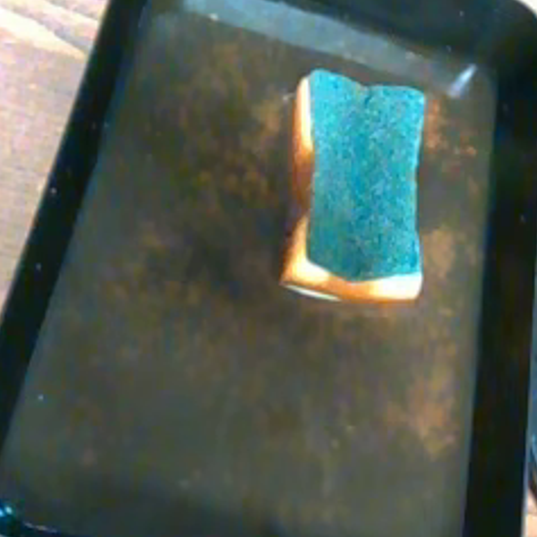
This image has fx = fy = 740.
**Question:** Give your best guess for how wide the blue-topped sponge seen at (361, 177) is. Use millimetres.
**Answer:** 49 millimetres

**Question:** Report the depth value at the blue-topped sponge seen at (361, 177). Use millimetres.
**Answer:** 293 millimetres

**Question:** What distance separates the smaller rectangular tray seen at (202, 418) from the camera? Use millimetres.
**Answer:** 274 millimetres

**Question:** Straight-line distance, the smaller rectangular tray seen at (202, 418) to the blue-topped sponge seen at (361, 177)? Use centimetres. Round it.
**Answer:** 11 centimetres

